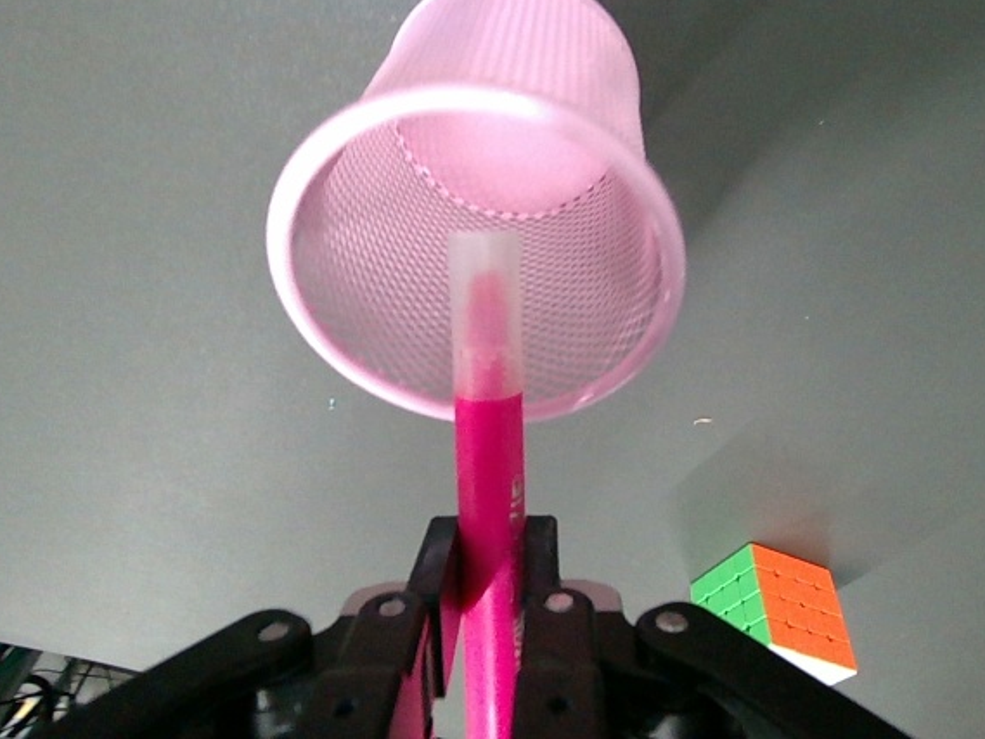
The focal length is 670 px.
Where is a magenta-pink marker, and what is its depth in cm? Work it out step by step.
Position in the image: (483, 255)
Edge pixels: (458, 486), (524, 484)
Apparent size = √((524 − 458)² + (486 − 484)²) = 66 px
Actual size ≈ 1.4 cm
Distance = focal length × actual size / apparent size = 670 × 1.4 / 66 = 14.2 cm
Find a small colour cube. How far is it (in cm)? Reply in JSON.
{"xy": [776, 596], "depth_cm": 36.3}
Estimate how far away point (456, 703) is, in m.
0.572
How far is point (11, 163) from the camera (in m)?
0.243
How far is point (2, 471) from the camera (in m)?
0.376
